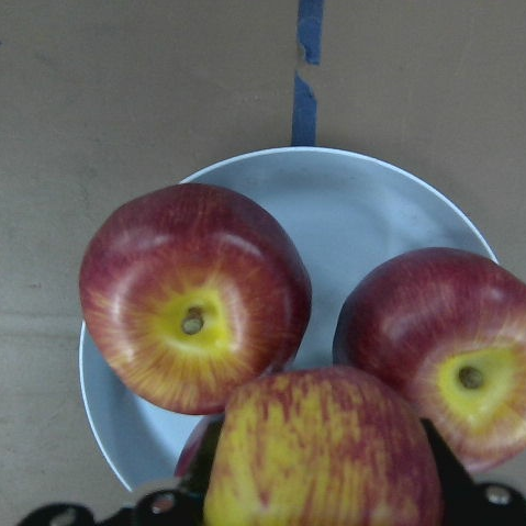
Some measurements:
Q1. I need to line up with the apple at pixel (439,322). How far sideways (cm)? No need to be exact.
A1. right: 4 centimetres

